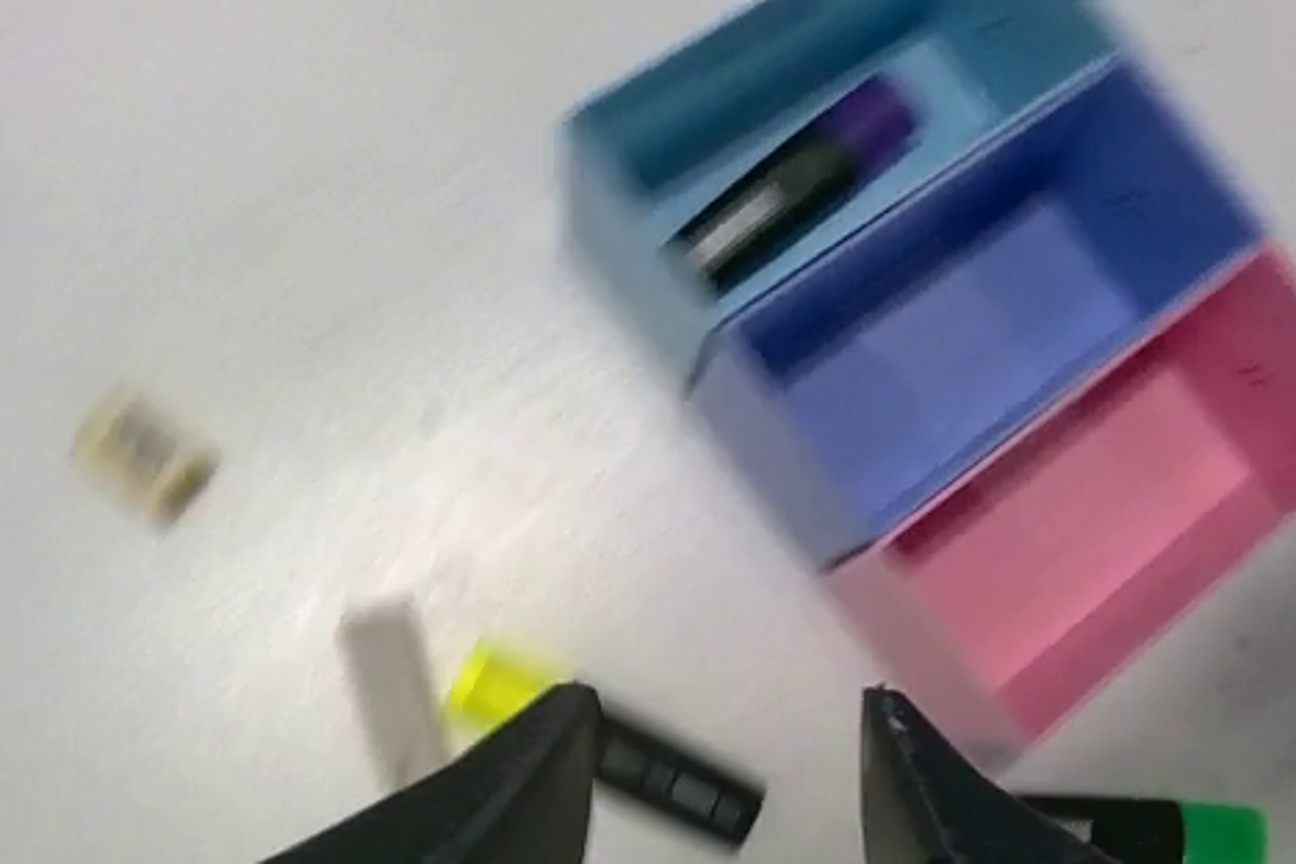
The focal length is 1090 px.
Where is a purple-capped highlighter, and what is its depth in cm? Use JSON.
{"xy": [818, 170], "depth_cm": 36.3}
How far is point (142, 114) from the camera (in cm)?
34.9
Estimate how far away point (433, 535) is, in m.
0.35
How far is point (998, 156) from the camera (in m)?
0.34
